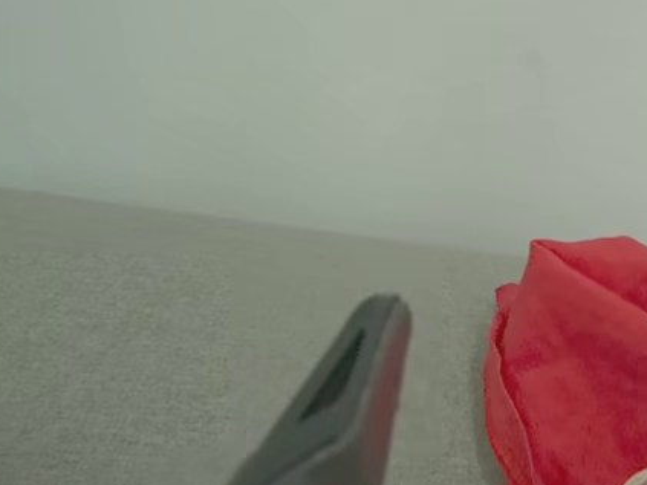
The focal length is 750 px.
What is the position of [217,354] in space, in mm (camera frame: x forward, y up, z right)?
(322, -44, -39)

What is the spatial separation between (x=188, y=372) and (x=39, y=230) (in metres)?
0.14

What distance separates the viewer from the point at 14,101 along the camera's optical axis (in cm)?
59.4

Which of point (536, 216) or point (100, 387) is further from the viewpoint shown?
point (536, 216)

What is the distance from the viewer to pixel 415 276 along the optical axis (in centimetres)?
39.9

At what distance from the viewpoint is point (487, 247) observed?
61.8cm

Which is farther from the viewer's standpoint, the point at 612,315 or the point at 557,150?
the point at 557,150

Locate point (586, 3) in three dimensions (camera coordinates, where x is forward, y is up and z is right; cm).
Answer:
(51.5, 17.2, 18.4)

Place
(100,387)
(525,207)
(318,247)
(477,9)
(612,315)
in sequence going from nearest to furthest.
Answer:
(612,315), (100,387), (318,247), (477,9), (525,207)

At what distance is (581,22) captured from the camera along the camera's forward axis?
1.712ft

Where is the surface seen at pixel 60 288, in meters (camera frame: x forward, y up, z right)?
(0.358, -0.019, -0.106)

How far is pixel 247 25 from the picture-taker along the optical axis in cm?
55.0

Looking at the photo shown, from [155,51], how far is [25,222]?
0.635 ft

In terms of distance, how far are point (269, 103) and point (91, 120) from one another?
12.4 cm

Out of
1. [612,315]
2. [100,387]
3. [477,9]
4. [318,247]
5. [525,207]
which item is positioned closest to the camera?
[612,315]

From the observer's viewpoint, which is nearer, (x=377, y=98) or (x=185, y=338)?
(x=185, y=338)

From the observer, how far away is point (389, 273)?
401 millimetres

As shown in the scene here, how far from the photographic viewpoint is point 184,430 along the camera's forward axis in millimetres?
282

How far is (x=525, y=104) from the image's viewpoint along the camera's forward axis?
557mm

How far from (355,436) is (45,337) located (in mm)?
265

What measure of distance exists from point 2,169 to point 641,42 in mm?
475

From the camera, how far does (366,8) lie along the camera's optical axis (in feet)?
1.76

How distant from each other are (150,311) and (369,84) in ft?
0.91
